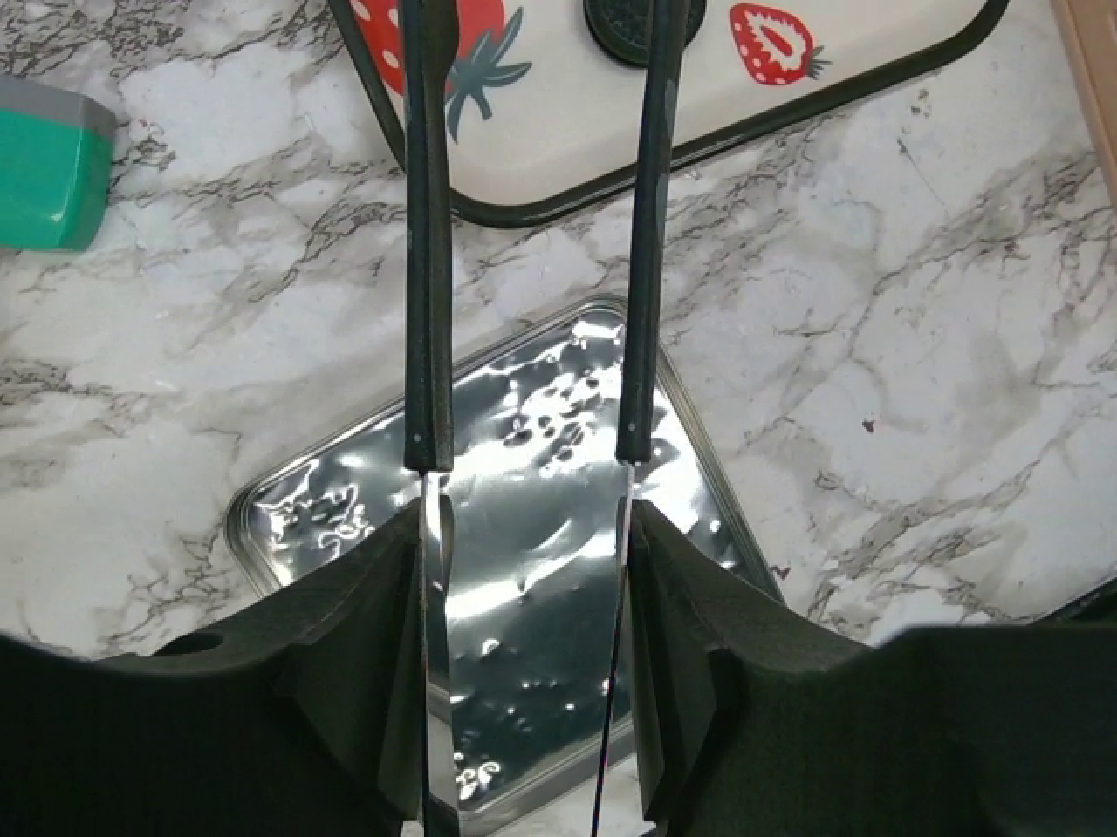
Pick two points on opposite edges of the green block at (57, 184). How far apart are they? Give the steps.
Physical size ≈ 4.9 cm
Endpoints: (57, 89), (57, 248)
Size in the image = 248 − 89 = 159 px
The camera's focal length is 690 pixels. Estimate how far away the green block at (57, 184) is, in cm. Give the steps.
Distance = focal length × physical size / size in the image = 690 × 4.9 / 159 = 21.3 cm
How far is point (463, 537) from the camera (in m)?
0.284
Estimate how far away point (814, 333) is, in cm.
30.1
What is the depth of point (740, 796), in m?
0.062
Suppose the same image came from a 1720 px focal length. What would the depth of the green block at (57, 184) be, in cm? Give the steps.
Distance = focal length × physical size / size in the image = 1720 × 4.9 / 159 = 53.0 cm
